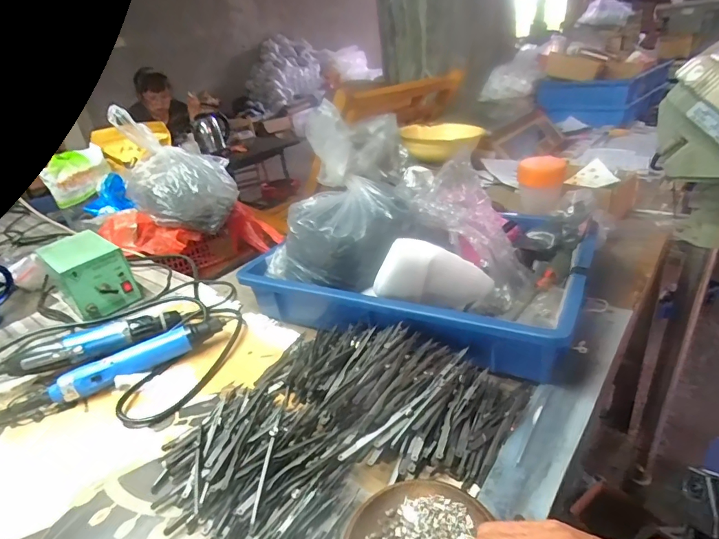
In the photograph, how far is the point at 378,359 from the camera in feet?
1.428

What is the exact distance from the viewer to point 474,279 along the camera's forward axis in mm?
490

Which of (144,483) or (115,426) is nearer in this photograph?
(144,483)

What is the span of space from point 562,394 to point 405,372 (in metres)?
0.158

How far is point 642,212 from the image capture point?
29.44 inches

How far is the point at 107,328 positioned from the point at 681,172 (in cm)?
77.6

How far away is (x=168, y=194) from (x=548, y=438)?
0.807 meters

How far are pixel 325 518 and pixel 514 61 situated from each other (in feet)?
4.530

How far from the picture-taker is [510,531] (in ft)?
0.859

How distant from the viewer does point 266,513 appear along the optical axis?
343mm

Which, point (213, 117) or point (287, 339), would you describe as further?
point (213, 117)

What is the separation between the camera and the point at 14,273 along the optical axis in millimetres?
758

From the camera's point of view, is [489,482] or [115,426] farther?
[115,426]

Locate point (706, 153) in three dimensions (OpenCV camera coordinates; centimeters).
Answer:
(40.3, -13.5, 50.3)

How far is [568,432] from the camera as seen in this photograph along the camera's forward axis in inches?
15.45

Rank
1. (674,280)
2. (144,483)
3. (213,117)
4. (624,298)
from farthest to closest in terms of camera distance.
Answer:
(213,117) → (674,280) → (624,298) → (144,483)

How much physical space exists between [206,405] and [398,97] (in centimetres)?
100.9

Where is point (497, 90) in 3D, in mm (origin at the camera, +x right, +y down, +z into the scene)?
(434, -566, 1367)

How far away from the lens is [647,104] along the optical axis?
52.28 inches

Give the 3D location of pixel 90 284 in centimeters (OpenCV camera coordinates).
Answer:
(-40.9, 2.3, 65.8)

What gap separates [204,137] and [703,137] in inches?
80.34

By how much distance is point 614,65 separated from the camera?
127.0 cm

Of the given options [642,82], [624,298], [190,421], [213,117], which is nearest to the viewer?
[190,421]
